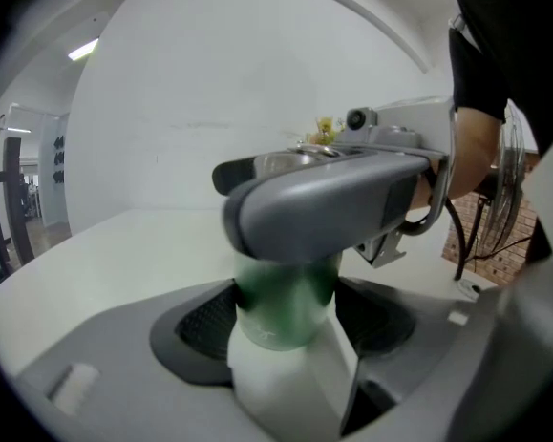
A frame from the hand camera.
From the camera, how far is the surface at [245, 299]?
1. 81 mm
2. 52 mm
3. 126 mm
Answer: 1
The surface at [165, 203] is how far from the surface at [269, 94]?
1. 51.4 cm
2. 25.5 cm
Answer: 1
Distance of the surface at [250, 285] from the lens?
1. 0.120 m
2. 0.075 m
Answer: 2
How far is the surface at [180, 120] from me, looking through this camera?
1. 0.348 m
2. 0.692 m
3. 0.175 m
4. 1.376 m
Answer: 1
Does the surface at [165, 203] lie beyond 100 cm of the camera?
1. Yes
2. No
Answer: 2
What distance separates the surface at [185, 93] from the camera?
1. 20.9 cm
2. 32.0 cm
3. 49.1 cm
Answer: 2
